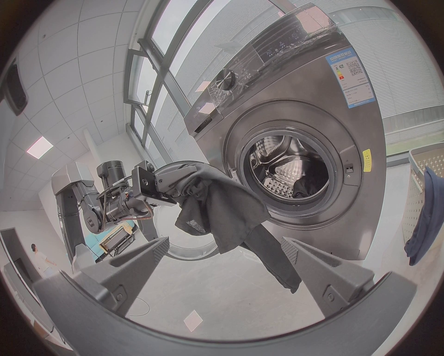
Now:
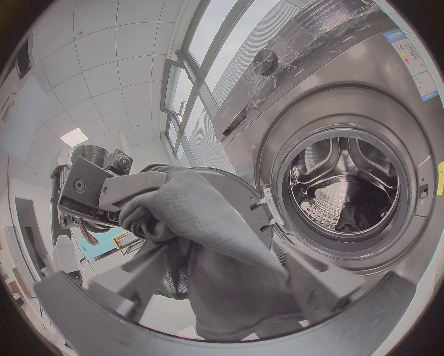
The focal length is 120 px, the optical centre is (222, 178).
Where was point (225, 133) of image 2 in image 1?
[196, 131]
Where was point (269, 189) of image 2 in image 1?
[235, 171]
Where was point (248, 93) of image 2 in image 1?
[213, 101]
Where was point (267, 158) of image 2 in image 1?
[231, 149]
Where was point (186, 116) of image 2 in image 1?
[152, 105]
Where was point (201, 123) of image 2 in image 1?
[166, 109]
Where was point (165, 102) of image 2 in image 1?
[128, 93]
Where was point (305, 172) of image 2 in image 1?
[265, 154]
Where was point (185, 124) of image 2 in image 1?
[151, 114]
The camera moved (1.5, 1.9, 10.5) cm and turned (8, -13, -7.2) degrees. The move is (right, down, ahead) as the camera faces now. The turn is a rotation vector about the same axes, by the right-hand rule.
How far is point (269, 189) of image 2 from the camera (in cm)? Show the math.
Same point in image 1: (235, 171)
Lens distortion: small
Without the rotation = (235, 171) rotated by (-8, 13, 7.2) degrees = (264, 191)
Disparity in x = 264 − 269 = -5 px, too small to triangulate
Estimated depth ≈ 34.0 cm
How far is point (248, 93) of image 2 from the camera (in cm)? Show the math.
Same point in image 1: (213, 101)
Lens distortion: too large to triangulate
Estimated depth ≈ 24.8 cm
